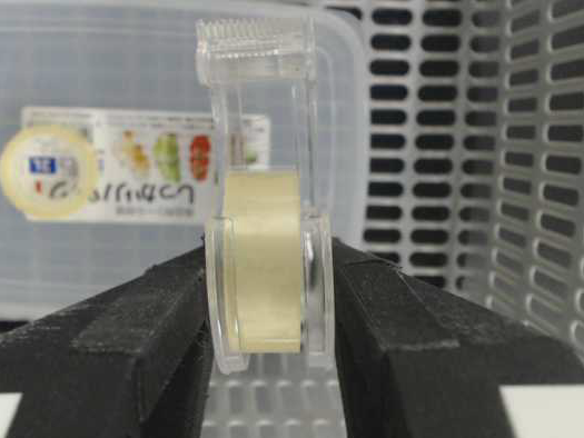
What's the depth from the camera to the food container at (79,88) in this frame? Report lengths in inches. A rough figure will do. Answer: Looks like 13 inches.
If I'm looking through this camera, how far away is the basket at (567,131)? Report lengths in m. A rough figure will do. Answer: About 0.36 metres from the camera.
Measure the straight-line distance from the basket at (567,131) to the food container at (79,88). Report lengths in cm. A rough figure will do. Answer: Close to 24 centimetres.
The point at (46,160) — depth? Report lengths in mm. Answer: Estimated at 327 millimetres.
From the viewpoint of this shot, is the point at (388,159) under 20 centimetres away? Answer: no
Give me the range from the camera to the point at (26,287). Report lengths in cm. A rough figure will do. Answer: I'd say 34 centimetres.
